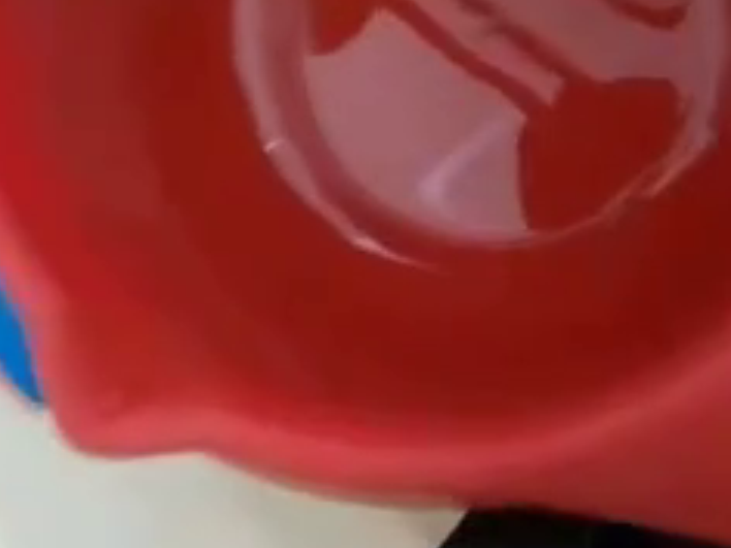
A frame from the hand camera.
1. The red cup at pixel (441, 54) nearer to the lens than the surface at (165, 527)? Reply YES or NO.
YES
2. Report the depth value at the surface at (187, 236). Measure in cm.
Somewhere near 10.6 cm.
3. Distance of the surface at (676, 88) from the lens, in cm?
Maybe 11.5 cm.
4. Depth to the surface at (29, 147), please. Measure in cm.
I'd say 9.2 cm.
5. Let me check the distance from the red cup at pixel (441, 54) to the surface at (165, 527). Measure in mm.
About 80 mm.
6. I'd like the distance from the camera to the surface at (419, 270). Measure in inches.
Maybe 4.7 in.
